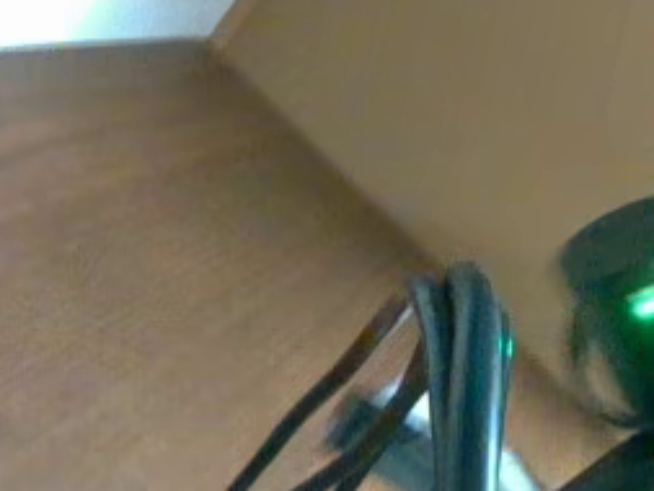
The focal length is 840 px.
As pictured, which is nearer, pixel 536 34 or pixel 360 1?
pixel 536 34

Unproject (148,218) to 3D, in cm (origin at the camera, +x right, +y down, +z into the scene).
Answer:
(-13.2, -2.1, 67.5)

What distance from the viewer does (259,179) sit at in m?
0.828

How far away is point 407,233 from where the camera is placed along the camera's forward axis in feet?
3.135

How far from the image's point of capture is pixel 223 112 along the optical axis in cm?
88.6

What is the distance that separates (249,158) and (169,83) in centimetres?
10.6

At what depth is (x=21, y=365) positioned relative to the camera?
50.0 cm

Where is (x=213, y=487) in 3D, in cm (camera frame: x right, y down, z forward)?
(-6.5, 14.4, 51.7)

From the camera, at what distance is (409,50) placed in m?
0.923

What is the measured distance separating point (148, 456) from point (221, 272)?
20.2 centimetres

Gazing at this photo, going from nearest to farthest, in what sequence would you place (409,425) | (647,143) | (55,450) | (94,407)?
(409,425) → (55,450) → (94,407) → (647,143)

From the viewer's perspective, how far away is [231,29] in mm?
999

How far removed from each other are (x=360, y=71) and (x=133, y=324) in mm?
476

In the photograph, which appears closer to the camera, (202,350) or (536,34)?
(202,350)

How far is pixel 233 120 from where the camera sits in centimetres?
88.4

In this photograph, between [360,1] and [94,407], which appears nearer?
[94,407]

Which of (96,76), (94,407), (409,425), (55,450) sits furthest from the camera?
(96,76)

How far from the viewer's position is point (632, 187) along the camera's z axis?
86.1 centimetres

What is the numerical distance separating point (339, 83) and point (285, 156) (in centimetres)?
12.1

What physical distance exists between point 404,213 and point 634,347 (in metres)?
0.715

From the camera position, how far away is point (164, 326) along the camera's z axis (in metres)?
0.594

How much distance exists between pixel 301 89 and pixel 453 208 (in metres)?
0.221

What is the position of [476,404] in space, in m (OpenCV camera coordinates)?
(0.015, 0.016, 0.084)
